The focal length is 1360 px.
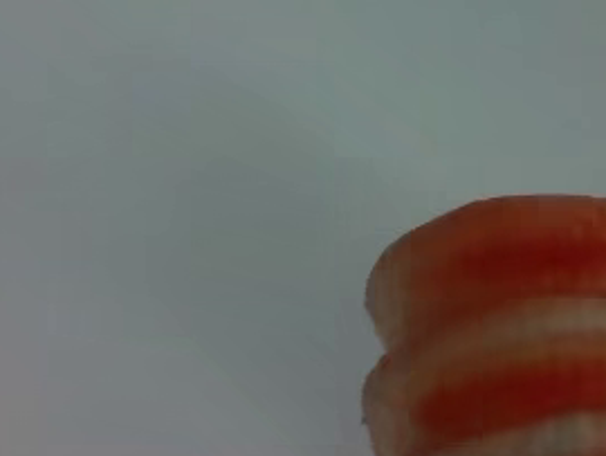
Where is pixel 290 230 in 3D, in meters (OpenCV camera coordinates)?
(-0.003, 0.001, 0.372)

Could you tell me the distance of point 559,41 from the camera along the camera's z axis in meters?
0.429

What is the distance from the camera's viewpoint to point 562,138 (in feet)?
1.332

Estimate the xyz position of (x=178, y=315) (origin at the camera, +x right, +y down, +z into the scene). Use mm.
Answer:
(-32, 22, 352)

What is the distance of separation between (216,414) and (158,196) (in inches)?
2.58

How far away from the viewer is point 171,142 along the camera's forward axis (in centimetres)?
38.2

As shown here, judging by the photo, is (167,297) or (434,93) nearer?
(167,297)

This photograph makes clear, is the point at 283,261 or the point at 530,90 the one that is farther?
the point at 530,90

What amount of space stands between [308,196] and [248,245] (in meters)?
0.024

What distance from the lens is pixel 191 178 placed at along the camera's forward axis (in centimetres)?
37.6

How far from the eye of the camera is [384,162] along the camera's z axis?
39.0 centimetres

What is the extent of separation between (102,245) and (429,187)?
0.309ft

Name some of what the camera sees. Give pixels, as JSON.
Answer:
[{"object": "long bread", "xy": [582, 425]}]

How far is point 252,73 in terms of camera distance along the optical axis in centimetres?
40.1

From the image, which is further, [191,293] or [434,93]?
[434,93]

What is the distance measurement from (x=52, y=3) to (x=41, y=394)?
12.8 centimetres

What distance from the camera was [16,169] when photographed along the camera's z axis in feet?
1.209

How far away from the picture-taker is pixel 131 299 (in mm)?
352
